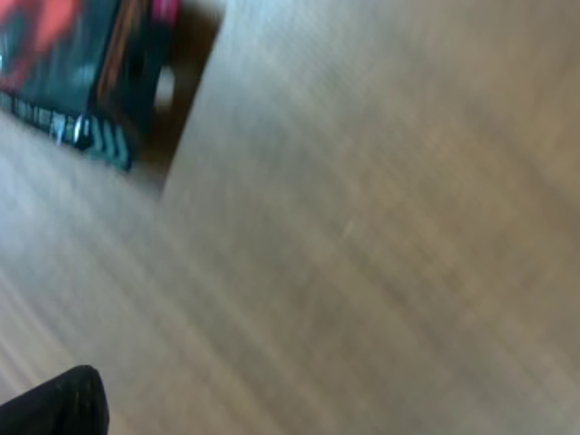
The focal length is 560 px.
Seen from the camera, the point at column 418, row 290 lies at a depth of 0.203 metres.
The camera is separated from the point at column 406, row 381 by 0.205 metres.
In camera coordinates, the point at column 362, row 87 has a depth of 0.208 metres.
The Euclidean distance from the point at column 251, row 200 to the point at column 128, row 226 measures 0.051 metres.
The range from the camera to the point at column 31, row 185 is 0.241 metres.
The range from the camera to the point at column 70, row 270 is 0.237 metres.
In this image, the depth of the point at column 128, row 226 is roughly 0.231 metres.
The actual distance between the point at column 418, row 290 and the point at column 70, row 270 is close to 0.139 metres.
